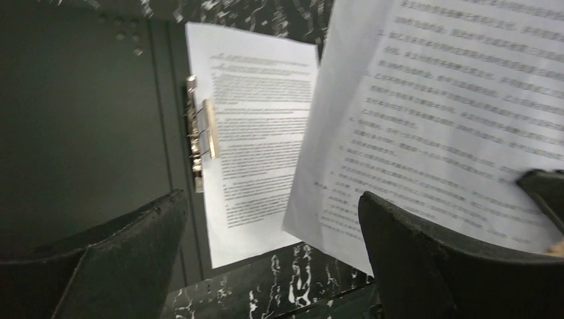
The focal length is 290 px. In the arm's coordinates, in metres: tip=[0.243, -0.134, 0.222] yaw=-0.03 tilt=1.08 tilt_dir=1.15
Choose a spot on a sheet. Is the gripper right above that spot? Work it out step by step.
Sheet: pixel (253, 69)
Going straight down, the gripper lands at: (166, 189)
Offset right in the image ≈ 0.107 m
Offset up in the image ≈ 0.161 m
Image right, in the arm's axes = (cos(yaw), sin(yaw)) = (cos(-0.03), sin(-0.03)) = (1.000, -0.030)
Image up, in the arm's axes = (-sin(yaw), cos(yaw)) = (0.030, 1.000)
Move = offset right × image right + offset up × image up = 0.107 × (1.000, -0.030) + 0.161 × (0.030, 1.000) = (0.112, 0.158) m
New position = tip + move = (0.243, -0.134) + (0.112, 0.158) = (0.355, 0.024) m
Length of the move = √(0.112² + 0.158²) = 0.194 m
Lined up (within 0.02 m)? 0.194 ≥ 0.02, so no
